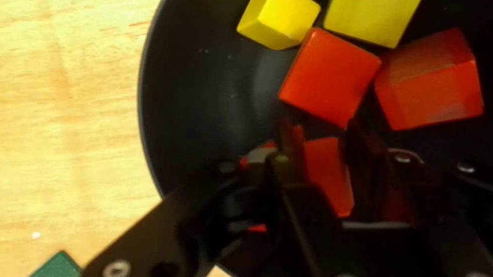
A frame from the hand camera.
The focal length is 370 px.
Using pixel coordinates with the origin at the top-left corner, does the duller yellow block at x=372, y=3 have a smaller x value than the bright yellow block at x=280, y=17?
no
If this picture were rotated 90 degrees clockwise, which of the chunkier red block at x=429, y=81 or the bright yellow block at x=280, y=17 would be further left?
the chunkier red block
Nudge the chunkier red block at x=429, y=81 a little rightward in the picture: are the squarish red block at x=330, y=76 and the chunkier red block at x=429, y=81 then closer together or further apart?
further apart
If I push the squarish red block at x=330, y=76 from its left side, will it move toward the centre or away from the centre of the photo?
away from the centre
Discarding the one that sits higher in the picture, which of the duller yellow block at x=372, y=3 or the squarish red block at x=330, y=76 is kept?
the squarish red block
